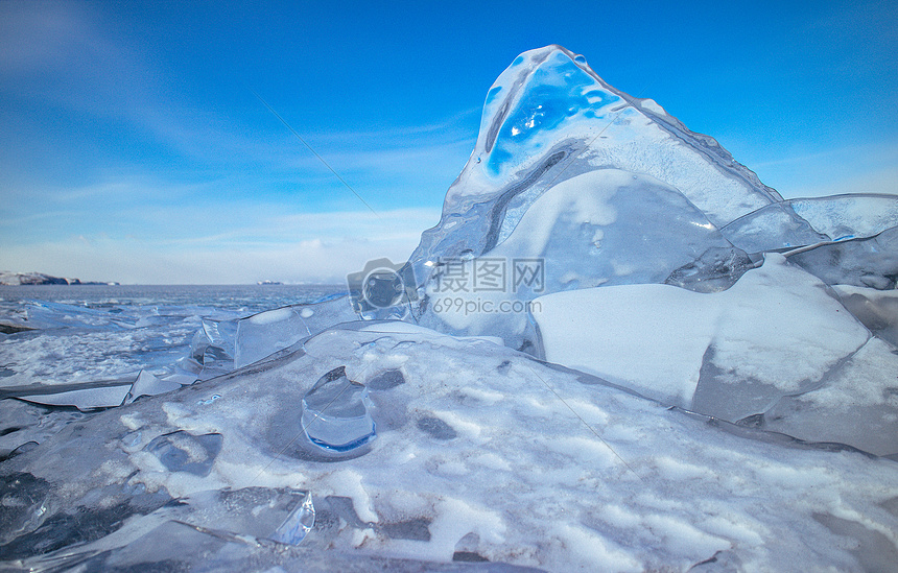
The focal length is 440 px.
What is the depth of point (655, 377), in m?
0.959
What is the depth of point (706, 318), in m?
1.018
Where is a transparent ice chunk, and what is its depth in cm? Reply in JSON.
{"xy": [287, 327], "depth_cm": 139.2}
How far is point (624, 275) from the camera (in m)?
1.192
